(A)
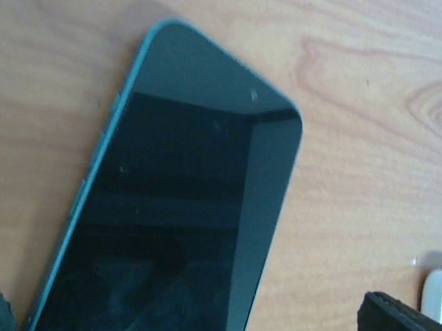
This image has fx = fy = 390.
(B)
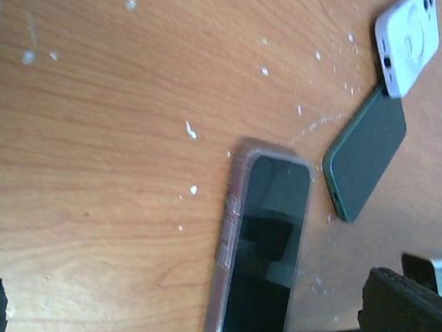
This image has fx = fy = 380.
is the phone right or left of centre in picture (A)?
left
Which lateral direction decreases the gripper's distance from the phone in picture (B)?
right
